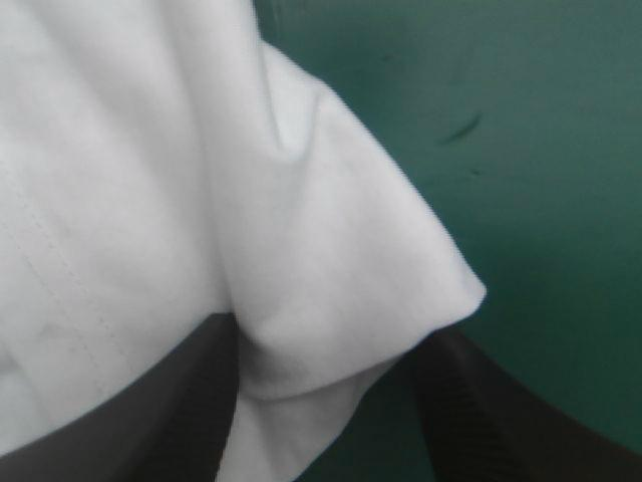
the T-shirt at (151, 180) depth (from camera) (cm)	10.7
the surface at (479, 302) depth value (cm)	11.6
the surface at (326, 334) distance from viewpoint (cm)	10.8
